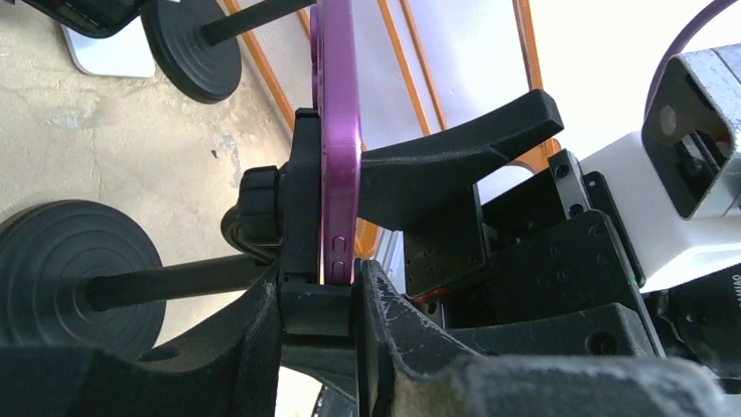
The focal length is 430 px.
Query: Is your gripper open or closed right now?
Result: It looks closed on part of the black holder.
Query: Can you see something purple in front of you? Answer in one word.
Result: Yes
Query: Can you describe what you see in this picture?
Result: Black gripper fingers are at a black holder with a slim purple object in it, with round black bases on poles to the left and another black-and-white robot gripper to the right.
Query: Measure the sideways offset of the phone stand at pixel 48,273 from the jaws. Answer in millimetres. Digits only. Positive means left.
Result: 151
